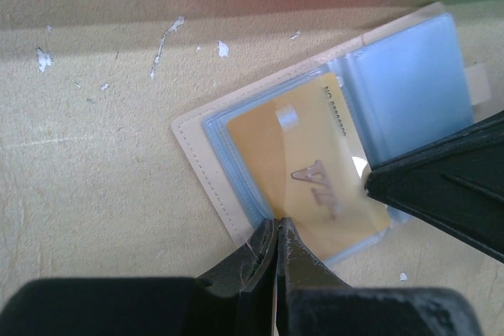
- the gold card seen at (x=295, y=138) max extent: 8.2 cm
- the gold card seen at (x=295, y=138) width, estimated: 5.2 cm
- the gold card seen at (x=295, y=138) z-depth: 14.1 cm
